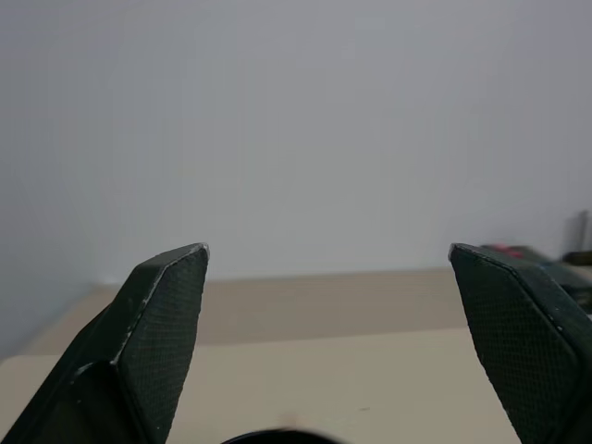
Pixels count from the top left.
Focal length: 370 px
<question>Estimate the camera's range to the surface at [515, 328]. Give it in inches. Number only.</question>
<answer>3</answer>
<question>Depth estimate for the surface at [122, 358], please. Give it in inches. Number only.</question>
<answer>2</answer>
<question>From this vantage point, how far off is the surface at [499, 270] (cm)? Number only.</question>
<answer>8</answer>
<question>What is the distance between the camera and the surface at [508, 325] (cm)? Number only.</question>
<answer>7</answer>
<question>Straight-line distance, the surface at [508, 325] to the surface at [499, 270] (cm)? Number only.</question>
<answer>1</answer>
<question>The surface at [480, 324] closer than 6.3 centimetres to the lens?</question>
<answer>No.</answer>
